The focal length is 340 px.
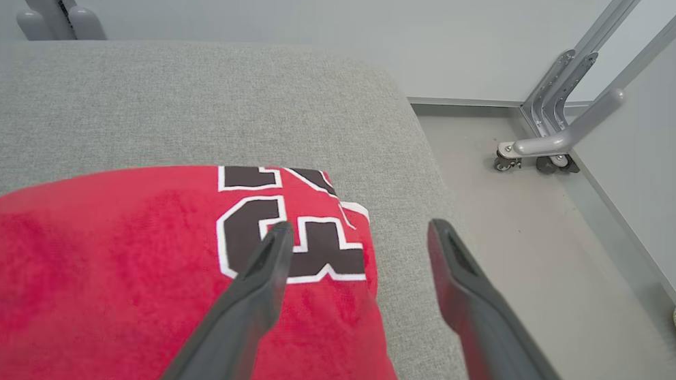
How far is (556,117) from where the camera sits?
61.3cm

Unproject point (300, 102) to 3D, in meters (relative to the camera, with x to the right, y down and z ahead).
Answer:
(-0.034, -0.079, 0.299)

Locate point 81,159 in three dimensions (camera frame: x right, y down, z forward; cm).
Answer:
(-17.3, -2.1, 22.9)

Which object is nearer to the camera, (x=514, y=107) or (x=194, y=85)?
(x=194, y=85)

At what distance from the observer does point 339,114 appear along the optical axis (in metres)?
0.30

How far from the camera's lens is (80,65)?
28.2cm

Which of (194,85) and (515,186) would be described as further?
(515,186)

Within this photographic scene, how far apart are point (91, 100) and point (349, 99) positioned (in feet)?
0.69

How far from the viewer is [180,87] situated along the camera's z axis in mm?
284

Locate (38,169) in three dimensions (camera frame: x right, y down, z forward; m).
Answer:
(-0.195, -0.014, 0.220)

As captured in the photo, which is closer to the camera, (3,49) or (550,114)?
(3,49)

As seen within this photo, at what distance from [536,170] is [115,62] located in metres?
0.62

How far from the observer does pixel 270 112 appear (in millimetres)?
284

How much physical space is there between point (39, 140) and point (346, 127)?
222mm

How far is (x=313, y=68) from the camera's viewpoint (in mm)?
335

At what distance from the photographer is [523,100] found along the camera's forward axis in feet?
2.11

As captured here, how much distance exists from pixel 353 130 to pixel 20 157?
0.23 metres

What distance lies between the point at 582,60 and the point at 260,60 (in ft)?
2.00

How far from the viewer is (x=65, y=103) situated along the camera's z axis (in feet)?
0.83

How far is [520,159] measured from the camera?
58.5cm

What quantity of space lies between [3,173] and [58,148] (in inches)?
1.32
